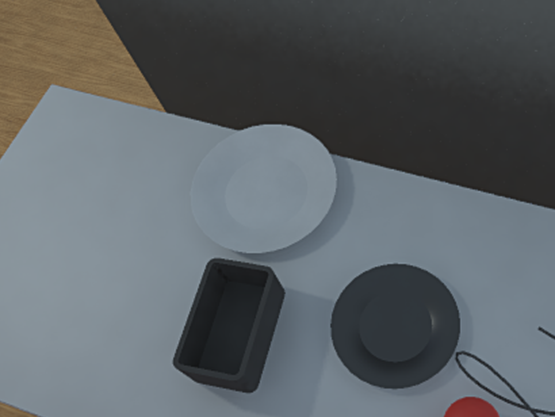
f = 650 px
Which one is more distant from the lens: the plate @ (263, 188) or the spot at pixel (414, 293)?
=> the plate @ (263, 188)
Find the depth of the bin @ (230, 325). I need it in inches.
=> 39.5 inches
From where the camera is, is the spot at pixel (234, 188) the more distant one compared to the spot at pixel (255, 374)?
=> yes
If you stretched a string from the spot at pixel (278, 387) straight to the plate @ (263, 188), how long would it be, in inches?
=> 13.1 inches
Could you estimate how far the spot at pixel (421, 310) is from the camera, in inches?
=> 37.1 inches
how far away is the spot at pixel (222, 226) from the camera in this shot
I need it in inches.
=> 42.4 inches
